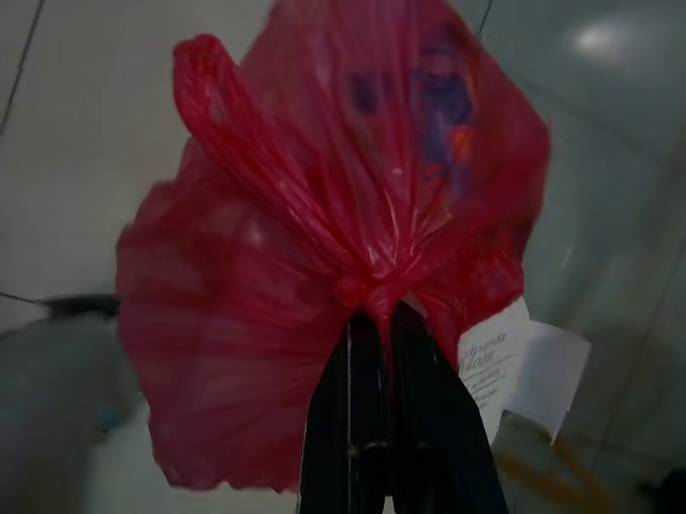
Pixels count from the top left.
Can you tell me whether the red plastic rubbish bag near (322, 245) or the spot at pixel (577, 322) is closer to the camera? the red plastic rubbish bag near (322, 245)
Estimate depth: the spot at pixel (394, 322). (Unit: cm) about 9.7 cm
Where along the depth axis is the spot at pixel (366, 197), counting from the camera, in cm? about 11.8 cm
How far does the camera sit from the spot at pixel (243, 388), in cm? about 13.3 cm
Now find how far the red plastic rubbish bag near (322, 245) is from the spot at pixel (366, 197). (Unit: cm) about 1.8 cm
